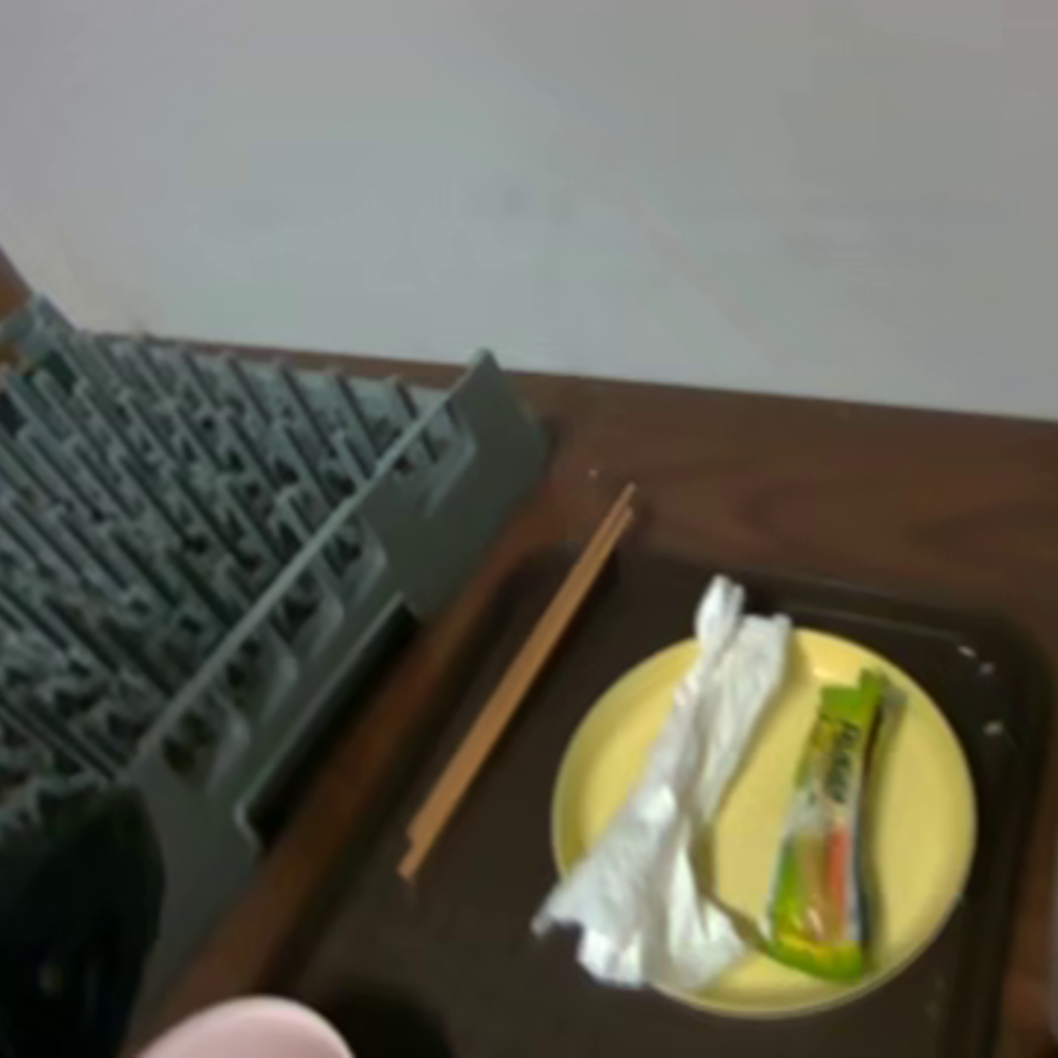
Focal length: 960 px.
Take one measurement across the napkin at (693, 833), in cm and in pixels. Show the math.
True span ≈ 16.6 cm
Endpoints: (615, 984), (786, 656)
Span in pixels = √((786 − 615)² + (984 − 656)²) = 370 px
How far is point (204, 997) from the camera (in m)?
0.442
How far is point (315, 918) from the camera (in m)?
0.457
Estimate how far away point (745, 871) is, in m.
0.422
